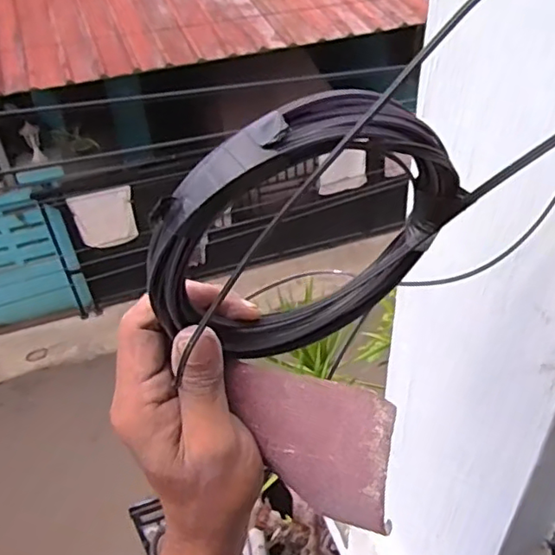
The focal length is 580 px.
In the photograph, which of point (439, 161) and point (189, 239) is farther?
point (439, 161)

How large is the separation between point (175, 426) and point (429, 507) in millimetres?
432

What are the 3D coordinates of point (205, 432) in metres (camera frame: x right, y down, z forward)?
(-0.035, 0.076, 0.285)

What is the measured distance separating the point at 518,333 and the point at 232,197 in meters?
0.241

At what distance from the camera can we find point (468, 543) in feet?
1.771

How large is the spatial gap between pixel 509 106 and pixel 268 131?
18.0 centimetres

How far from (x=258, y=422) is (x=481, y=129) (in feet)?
0.735

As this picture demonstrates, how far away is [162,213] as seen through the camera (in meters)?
0.238

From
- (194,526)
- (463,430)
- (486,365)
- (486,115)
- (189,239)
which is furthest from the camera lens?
(463,430)

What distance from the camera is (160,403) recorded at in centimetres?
28.9

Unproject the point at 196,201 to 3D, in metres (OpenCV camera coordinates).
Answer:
(-0.032, -0.030, 0.231)

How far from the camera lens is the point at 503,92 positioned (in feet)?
1.103

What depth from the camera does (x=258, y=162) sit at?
0.222m

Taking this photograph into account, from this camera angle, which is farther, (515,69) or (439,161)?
(515,69)

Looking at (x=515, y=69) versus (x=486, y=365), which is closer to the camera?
(x=515, y=69)

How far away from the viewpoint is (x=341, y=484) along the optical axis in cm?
28.7

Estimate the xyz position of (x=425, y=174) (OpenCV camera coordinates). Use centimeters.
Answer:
(7.1, -4.9, 27.8)

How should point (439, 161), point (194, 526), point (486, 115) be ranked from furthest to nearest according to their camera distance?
point (486, 115) → point (194, 526) → point (439, 161)

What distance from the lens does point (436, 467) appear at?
0.575 m

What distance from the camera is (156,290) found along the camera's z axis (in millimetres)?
256

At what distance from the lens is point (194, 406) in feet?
0.946

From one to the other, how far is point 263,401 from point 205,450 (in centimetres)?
4.1

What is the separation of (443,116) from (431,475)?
372 millimetres
